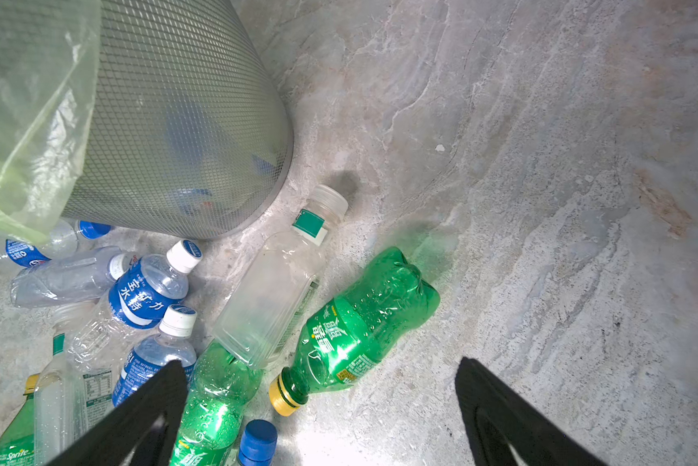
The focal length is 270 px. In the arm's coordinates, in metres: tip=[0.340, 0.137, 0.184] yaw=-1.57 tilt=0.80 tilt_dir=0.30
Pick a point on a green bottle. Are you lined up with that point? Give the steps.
Green bottle: at (347, 338)
Going straight down, the gripper lands at: (362, 337)
Offset right in the image ≈ -0.011 m
Offset up in the image ≈ -0.001 m
Image right, in the arm's axes = (cos(yaw), sin(yaw)) = (cos(-1.57), sin(-1.57)) = (0.001, -1.000)
Image up, in the arm's axes = (-sin(yaw), cos(yaw)) = (1.000, 0.001)
Move = offset right * image right + offset up * image up = -0.011 * (0.001, -1.000) + (-0.001) * (1.000, 0.001) = (-0.001, 0.011) m
Goal = tip + move = (0.340, 0.137) + (-0.001, 0.011) = (0.339, 0.148) m
Distance to move = sqrt((-0.001)^2 + 0.011^2) = 0.011 m
Lined up (within 0.02 m)? 0.011 < 0.02, so yes
